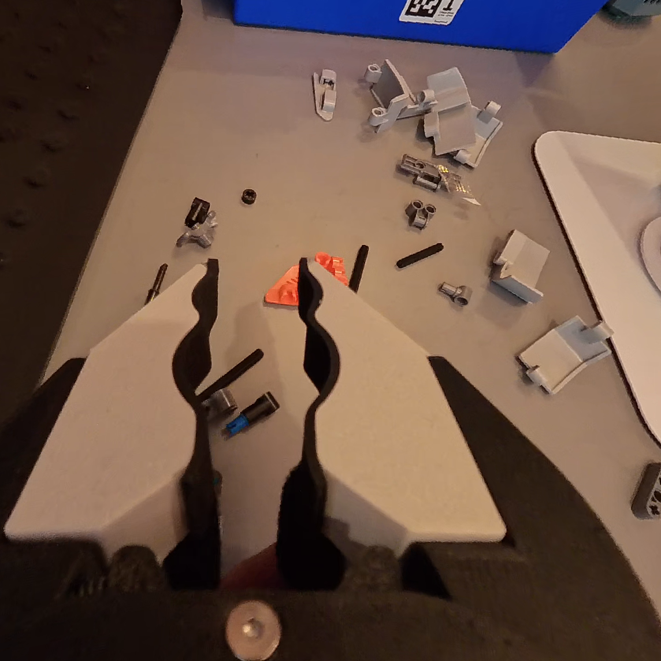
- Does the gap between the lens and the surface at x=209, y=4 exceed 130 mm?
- Yes.
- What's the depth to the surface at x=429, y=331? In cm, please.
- Roughly 24.6 cm.
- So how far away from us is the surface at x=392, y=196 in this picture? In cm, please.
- Roughly 27.8 cm.
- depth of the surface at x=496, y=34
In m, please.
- Roughly 0.360 m.
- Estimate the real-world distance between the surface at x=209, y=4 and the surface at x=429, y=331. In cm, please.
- Roughly 26.4 cm.
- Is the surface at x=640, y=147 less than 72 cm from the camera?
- Yes.
